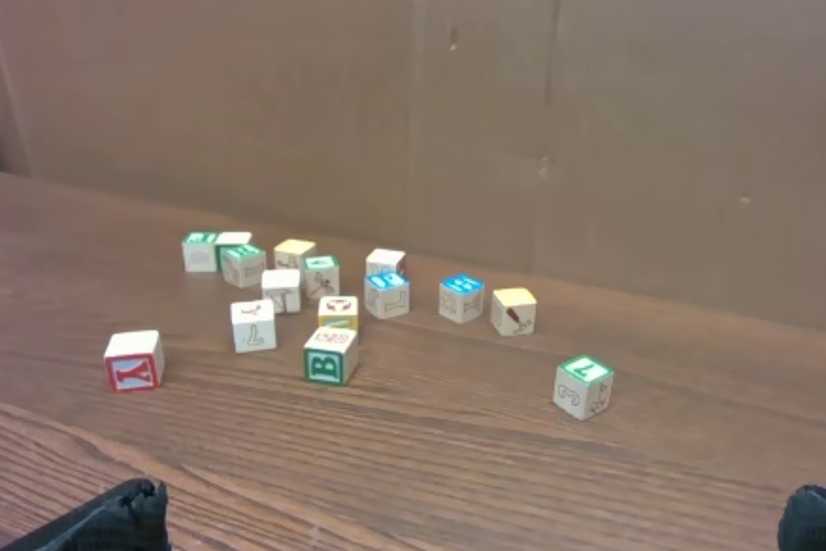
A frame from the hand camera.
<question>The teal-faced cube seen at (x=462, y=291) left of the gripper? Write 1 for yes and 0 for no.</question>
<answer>1</answer>
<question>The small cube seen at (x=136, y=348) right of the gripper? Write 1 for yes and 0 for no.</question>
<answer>0</answer>
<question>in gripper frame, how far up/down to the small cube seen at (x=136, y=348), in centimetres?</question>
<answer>13.8 down</answer>
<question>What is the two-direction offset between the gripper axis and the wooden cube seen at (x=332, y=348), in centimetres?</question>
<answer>11.3 to the left / 14.6 down</answer>
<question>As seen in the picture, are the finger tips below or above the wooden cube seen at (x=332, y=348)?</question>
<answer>below</answer>
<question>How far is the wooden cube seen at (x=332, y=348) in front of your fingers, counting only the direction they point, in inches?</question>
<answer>12.0</answer>
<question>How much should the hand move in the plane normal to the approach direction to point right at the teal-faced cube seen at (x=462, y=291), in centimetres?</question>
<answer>2.5 to the left / 15.0 down</answer>
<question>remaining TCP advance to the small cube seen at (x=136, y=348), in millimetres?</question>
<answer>288</answer>
